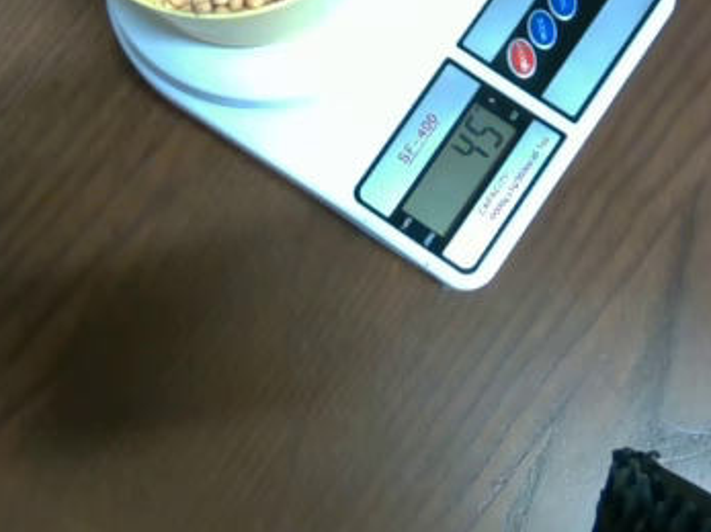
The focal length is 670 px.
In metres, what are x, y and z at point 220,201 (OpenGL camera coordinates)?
(-0.058, 0.027, -0.280)

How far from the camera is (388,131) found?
261 millimetres

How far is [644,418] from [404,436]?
0.089 meters

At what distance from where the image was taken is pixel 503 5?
269 mm

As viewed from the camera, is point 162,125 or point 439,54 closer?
point 439,54

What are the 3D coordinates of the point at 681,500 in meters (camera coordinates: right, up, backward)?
(0.040, -0.029, -0.086)

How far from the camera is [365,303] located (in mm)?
269

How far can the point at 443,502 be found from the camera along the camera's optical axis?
0.255 m

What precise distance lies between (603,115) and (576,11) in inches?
1.67

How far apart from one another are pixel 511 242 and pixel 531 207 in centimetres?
1.6

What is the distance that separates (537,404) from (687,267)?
78 millimetres

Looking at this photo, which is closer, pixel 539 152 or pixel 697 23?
pixel 539 152

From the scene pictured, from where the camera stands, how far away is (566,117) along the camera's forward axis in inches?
10.42

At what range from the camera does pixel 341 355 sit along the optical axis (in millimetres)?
266

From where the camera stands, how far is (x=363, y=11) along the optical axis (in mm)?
260

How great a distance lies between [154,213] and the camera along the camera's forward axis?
0.921 feet

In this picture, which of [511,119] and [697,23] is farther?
[697,23]

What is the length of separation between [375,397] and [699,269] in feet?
0.437

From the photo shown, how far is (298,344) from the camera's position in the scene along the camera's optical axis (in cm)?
26.8

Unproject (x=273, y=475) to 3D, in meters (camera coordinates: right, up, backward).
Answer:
(-0.033, -0.082, -0.259)

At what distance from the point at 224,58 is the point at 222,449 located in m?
0.154
